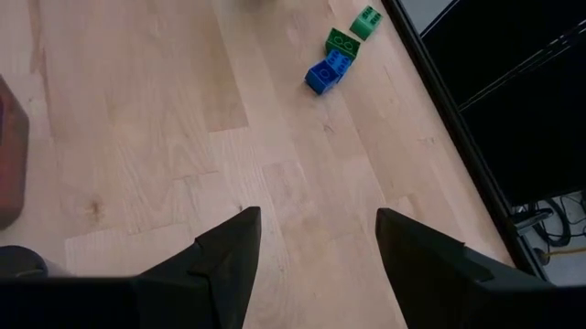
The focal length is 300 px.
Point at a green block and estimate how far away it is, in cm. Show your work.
Location: (341, 42)
Edge pixels: (327, 39), (357, 52)
Size in the image = √((357 - 327)² + (52 - 39)²) = 33 px
Real size ≈ 4.7 cm
Distance from the camera = focal length × real size / size in the image = 300 × 4.7 / 33 = 42.7 cm
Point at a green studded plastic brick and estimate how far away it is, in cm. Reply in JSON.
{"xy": [364, 24], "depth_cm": 45.3}
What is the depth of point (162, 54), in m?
0.344
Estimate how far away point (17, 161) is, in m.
0.243
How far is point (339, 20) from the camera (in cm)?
46.3
